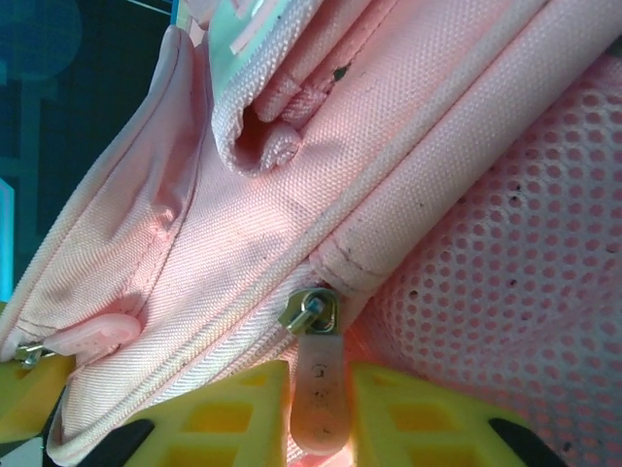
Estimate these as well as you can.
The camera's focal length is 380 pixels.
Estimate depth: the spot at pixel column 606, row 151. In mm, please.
72 mm
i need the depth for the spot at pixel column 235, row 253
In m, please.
0.094 m
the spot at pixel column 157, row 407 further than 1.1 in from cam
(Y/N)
Y
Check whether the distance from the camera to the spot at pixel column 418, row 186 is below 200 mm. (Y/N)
Y
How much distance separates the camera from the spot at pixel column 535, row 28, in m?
0.064 m
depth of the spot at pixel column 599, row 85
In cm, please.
7.2 cm
